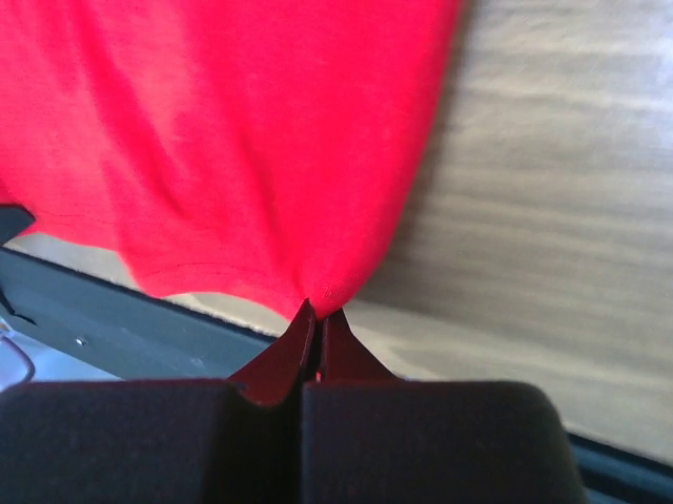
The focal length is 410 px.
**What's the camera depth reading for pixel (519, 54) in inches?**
about 3.3 inches

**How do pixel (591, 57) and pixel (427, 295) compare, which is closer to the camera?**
pixel (591, 57)

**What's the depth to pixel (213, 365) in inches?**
about 9.8 inches

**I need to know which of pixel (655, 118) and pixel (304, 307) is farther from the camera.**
pixel (304, 307)

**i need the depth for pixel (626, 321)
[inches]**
about 4.5 inches

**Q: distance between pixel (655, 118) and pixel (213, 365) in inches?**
about 9.3 inches

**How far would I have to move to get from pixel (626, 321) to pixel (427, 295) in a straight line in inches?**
about 2.2 inches

